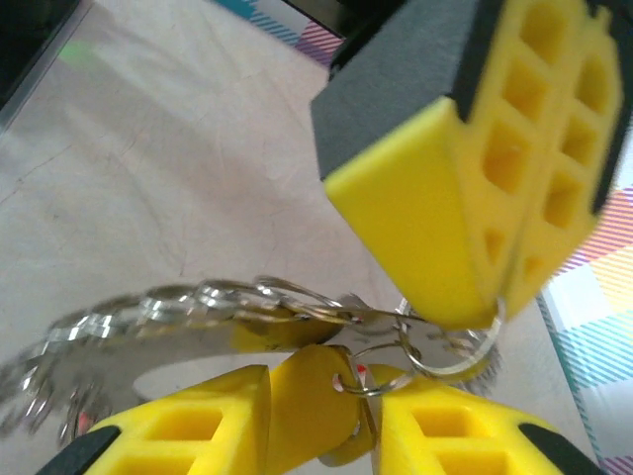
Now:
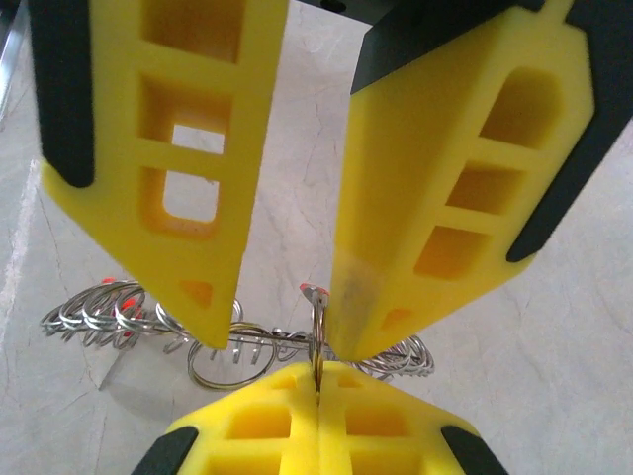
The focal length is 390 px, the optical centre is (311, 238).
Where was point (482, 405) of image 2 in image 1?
out of view
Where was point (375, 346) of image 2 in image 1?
moved
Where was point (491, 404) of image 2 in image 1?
out of view
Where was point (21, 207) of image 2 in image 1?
out of view
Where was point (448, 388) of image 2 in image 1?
out of view
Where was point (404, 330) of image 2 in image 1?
moved
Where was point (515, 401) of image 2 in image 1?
out of view
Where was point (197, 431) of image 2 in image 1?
on the gripper
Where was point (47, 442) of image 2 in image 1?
out of view
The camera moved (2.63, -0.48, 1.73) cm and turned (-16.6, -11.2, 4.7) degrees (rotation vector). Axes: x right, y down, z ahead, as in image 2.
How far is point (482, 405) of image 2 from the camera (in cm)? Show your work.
Match in image 1: out of view, so can't triangulate
Estimated depth ~ 32.2 cm
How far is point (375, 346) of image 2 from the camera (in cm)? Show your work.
Match in image 1: it moved, so can't triangulate
Estimated depth ~ 7.3 cm
